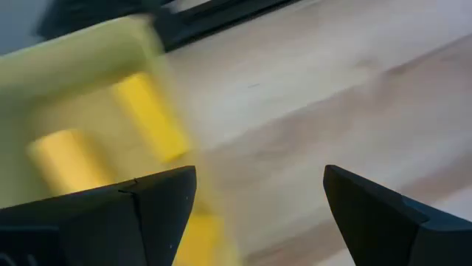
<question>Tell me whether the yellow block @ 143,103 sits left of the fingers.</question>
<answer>yes</answer>
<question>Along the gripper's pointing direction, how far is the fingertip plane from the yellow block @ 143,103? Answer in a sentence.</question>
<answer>Moving straight along its axis, the tool tip reaches the level of the yellow block @ 143,103 after 0.095 m.</answer>
